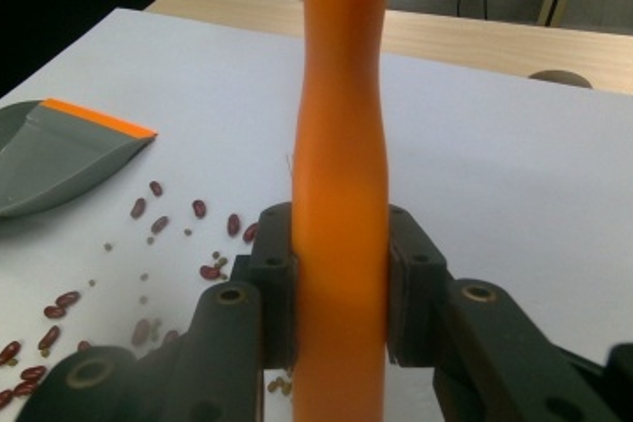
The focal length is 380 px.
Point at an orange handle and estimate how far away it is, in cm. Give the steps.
Pixel: (340, 178)
Edges: (292, 211), (387, 211)
Size in pixels = 387 - 292 = 95 px
True size ≈ 2.1 cm
Depth = focal length * true size / size in pixels = 380 * 2.1 / 95 = 8.4 cm
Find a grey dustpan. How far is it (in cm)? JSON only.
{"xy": [44, 148], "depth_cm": 37.3}
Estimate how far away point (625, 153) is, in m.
0.240
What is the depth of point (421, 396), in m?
0.187
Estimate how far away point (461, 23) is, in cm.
38.6
